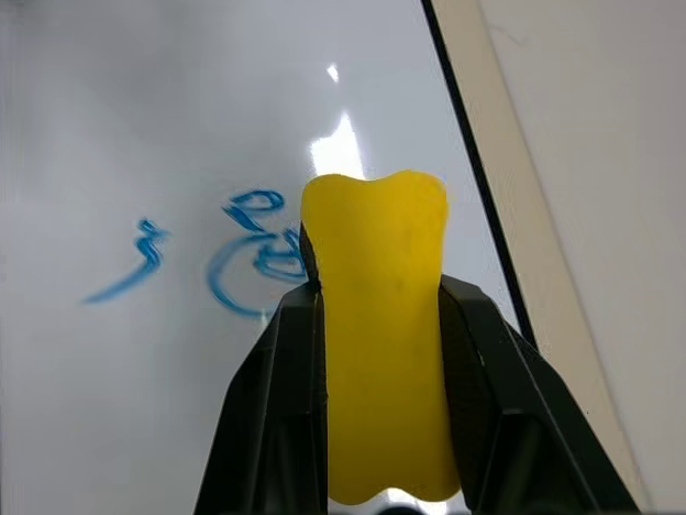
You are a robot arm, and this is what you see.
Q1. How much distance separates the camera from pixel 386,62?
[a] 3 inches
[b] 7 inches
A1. [b]

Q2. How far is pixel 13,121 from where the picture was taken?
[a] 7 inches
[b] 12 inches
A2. [a]

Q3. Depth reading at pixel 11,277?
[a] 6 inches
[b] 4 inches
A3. [a]

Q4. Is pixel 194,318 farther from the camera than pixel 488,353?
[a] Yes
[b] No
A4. [a]

